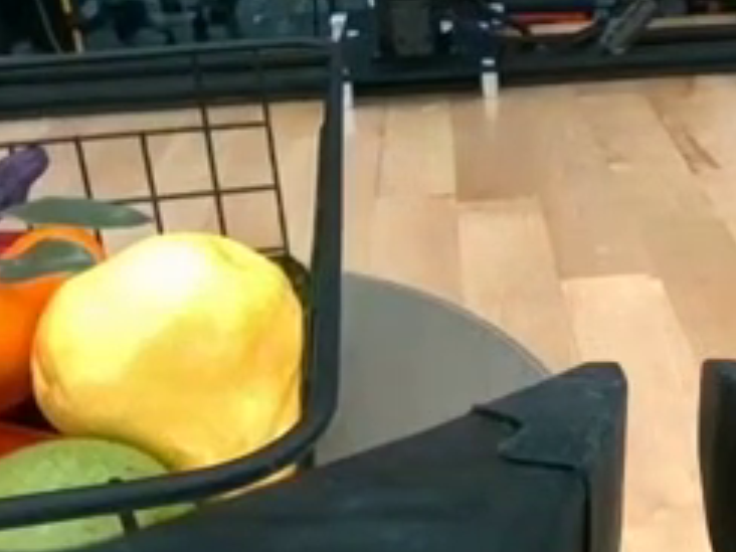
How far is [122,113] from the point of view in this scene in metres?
0.717

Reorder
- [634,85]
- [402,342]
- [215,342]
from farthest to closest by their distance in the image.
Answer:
[634,85] → [402,342] → [215,342]

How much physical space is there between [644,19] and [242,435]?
497 mm

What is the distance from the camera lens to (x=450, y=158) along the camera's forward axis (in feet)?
1.992

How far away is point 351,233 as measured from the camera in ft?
1.752

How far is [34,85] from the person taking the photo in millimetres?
721

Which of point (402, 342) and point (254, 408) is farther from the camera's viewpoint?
point (402, 342)

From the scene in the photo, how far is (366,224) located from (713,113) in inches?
10.40

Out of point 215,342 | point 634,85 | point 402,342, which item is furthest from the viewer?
point 634,85

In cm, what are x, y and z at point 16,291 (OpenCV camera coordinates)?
(-11.2, 0.4, 35.1)

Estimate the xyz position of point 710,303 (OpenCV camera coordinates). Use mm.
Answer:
(160, 13, 438)

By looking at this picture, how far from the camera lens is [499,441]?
0.234ft

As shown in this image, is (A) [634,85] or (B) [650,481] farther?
(A) [634,85]

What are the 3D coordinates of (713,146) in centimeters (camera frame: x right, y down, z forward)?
(21.7, -8.2, 58.7)

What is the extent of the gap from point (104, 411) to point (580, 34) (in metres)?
0.496

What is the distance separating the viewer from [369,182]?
1.929ft

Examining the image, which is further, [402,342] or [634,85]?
[634,85]

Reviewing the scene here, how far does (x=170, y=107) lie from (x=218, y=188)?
14.3 centimetres

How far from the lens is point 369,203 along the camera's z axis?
0.565 metres

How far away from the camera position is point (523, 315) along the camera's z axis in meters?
0.453

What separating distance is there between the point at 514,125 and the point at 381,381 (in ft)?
0.901

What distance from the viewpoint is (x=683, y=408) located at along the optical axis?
15.13 inches

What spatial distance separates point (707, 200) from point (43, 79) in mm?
461
